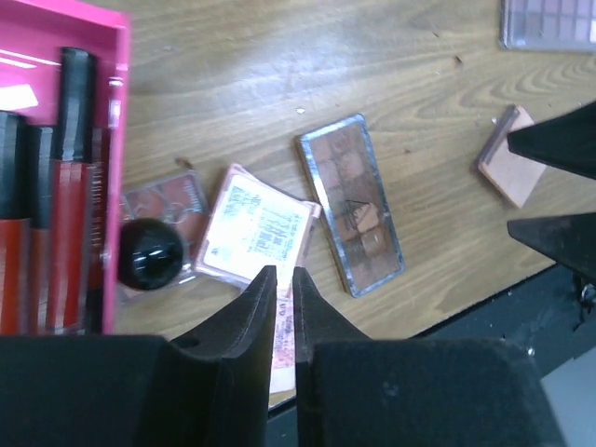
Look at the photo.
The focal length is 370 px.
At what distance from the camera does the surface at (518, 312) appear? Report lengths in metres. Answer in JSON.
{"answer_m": 0.373}
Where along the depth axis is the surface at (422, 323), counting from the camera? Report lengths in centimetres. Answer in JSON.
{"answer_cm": 32.5}
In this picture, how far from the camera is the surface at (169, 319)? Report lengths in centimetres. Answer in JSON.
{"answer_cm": 24.1}
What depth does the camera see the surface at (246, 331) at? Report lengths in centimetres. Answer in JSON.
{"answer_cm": 8.3}
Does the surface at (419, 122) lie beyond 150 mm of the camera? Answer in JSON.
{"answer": true}
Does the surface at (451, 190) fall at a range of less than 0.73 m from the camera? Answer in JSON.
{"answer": true}
